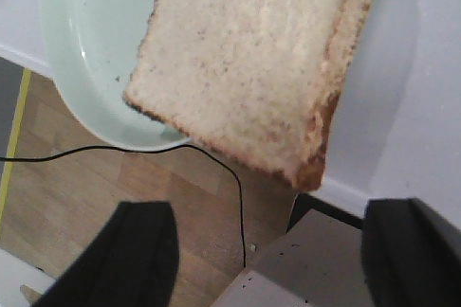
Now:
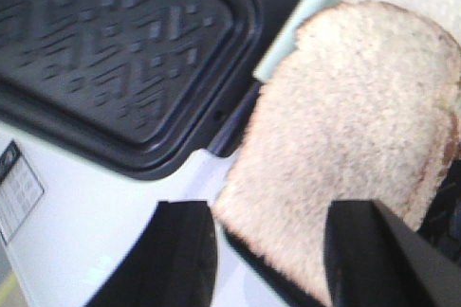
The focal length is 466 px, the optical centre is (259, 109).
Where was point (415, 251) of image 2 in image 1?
on the gripper
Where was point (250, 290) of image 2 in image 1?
out of view
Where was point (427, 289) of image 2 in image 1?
on the gripper
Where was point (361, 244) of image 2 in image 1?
on the gripper
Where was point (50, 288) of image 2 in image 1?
out of view
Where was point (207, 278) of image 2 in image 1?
on the gripper
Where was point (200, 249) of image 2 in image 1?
on the gripper
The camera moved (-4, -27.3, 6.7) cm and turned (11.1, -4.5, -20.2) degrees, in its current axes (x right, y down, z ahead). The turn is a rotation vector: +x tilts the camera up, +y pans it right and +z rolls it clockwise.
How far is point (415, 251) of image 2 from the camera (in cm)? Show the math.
Match in image 1: it moves with the camera, so can't triangulate
Estimated depth: about 8.8 cm
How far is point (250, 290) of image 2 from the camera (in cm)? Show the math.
Match in image 1: out of view, so can't triangulate
Estimated depth: about 31.0 cm
